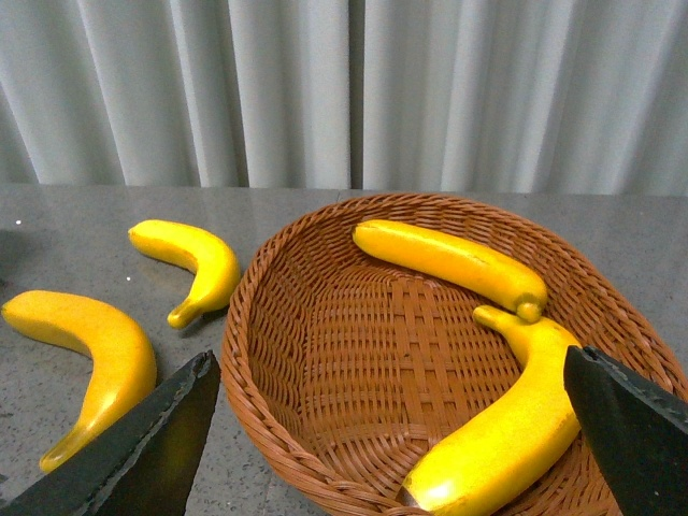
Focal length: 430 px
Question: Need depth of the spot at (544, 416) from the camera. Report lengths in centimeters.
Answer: 21.8 cm

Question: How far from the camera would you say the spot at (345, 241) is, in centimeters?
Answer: 41.1 cm

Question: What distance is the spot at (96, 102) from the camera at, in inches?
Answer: 25.0 in

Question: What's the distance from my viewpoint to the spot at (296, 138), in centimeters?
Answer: 64.2 cm

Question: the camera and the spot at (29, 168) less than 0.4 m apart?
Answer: no

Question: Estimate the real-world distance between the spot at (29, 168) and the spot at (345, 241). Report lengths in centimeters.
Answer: 58.2 cm

